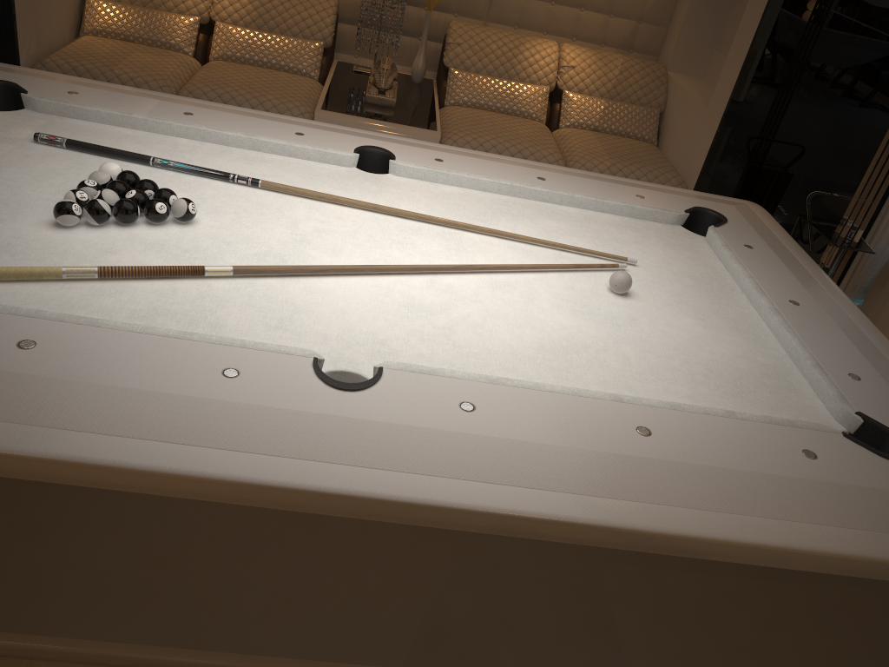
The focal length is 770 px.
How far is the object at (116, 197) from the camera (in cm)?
178.8
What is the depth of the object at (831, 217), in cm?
356.3
